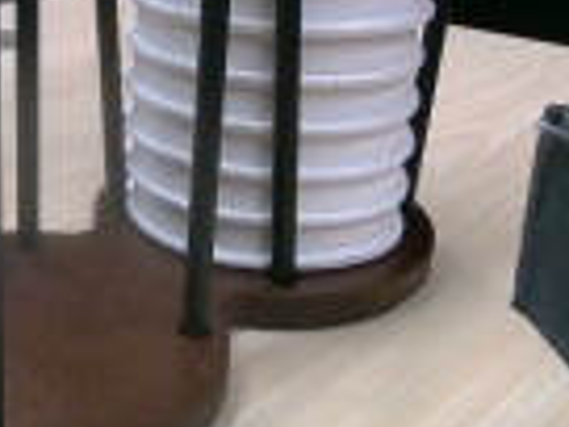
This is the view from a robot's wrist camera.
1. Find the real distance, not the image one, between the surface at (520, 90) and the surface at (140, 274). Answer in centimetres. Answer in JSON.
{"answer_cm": 29.0}
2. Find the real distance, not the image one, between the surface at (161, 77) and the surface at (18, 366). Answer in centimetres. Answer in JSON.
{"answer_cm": 8.9}
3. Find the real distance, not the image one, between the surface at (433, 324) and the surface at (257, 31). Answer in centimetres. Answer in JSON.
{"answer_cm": 9.6}
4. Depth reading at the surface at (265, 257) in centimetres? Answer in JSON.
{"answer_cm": 26.0}
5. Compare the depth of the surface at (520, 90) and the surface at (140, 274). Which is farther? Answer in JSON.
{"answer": "surface at (520, 90)"}
